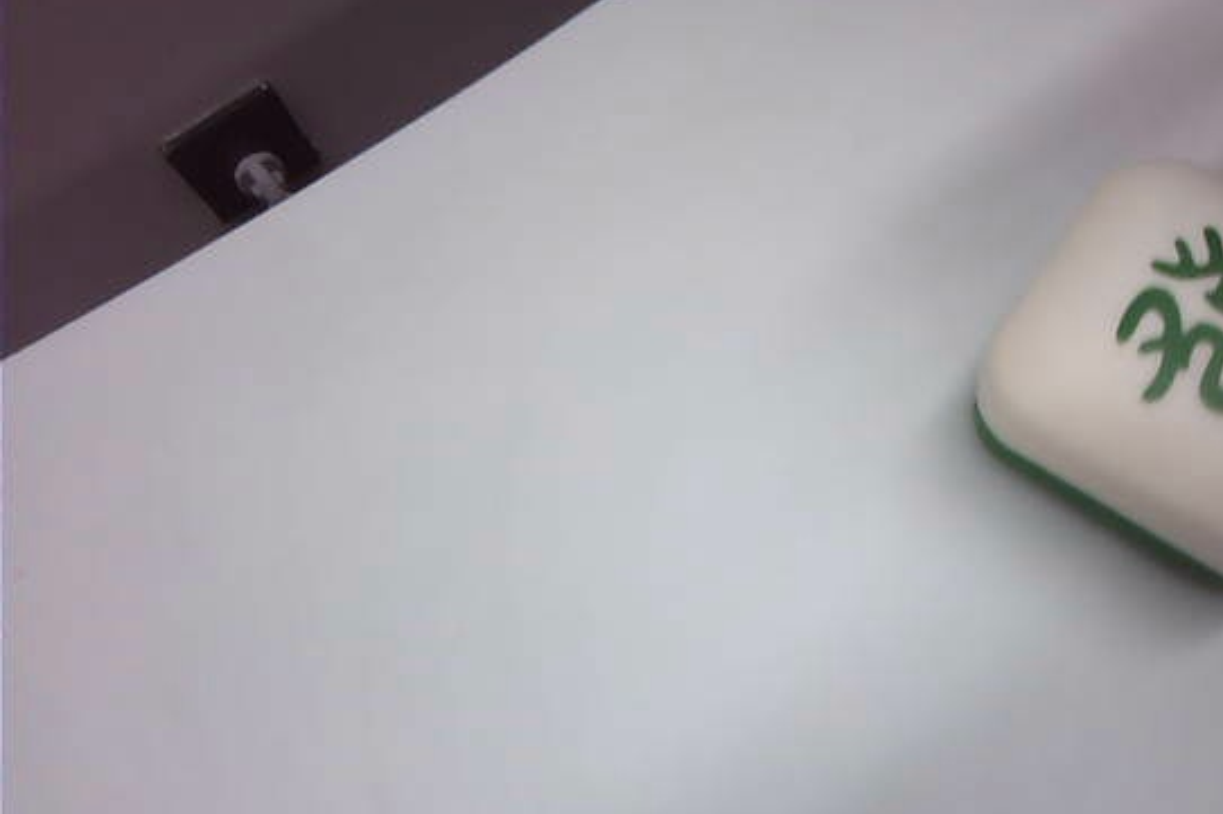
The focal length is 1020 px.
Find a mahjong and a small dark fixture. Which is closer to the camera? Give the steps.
Mahjong: pixel (1208, 373), depth ~ 24.5 cm
Small dark fixture: pixel (235, 152), depth ~ 73.1 cm
Comparison: 24.5 < 73.1
Answer: mahjong
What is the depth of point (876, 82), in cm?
35.2
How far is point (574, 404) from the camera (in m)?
0.321
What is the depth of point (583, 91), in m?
0.357
